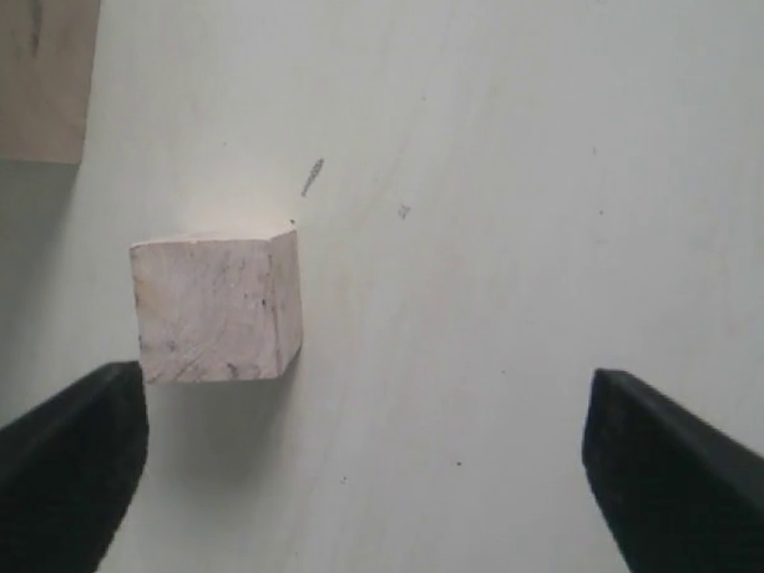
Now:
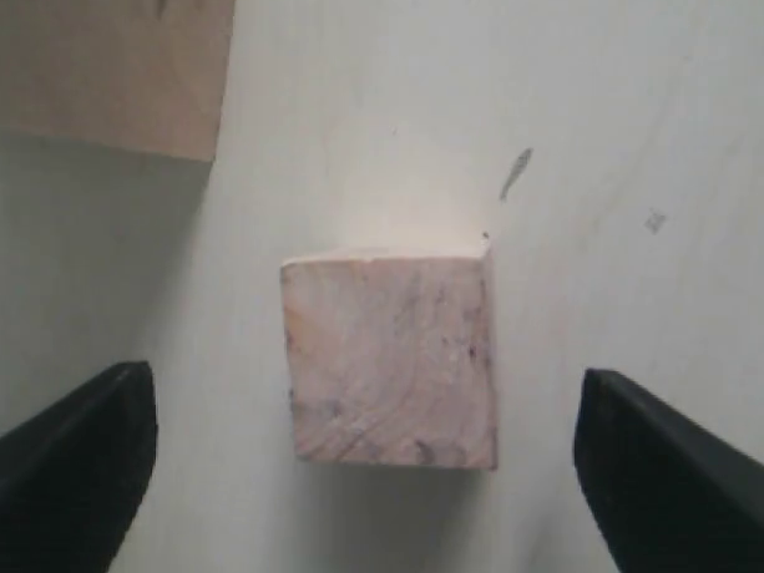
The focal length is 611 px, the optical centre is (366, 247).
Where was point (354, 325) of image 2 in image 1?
[184, 287]
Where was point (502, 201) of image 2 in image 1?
[303, 196]
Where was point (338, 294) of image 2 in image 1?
[172, 266]
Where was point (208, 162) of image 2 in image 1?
[76, 164]
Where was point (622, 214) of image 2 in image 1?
[383, 207]
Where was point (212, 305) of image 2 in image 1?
[82, 277]
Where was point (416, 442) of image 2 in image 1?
[227, 364]
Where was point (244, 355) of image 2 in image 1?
[111, 315]
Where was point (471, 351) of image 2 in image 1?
[263, 302]
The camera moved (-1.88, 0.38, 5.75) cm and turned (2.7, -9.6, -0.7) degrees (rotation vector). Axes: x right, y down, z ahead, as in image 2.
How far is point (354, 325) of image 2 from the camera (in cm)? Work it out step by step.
In image 1: (184, 287)
Lens distortion: small
Corrected for the turn = (184, 287) rotated by (-2.7, 9.6, 0.7) degrees = (290, 313)
Parallax in x = 290 − 354 = -64 px
Pixels from centre = 290 − 366 = -76 px
Depth = (focal length × move right − pixels from centre × move ahead) ÷ parallax = (611 × (-1.88) − (-76) × 5.75) ÷ (-64) = (-1148.68 − (-437)) ÷ (-64) = -711.68 ÷ (-64) = 11.1 cm
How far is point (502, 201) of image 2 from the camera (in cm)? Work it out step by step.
In image 1: (303, 196)
Lens distortion: small
Corrected for the turn = (303, 196) rotated by (-2.7, 9.6, 0.7) degrees = (406, 225)
Parallax in x = 406 − 502 = -96 px
Pixels from centre = 406 − 366 = 40 px
Depth = (focal length × move right − pixels from centre × move ahead) ÷ parallax = (611 × (-1.88) − 40 × 5.75) ÷ (-96) = (-1148.68 − 230) ÷ (-96) = -1378.68 ÷ (-96) = 14.4 cm
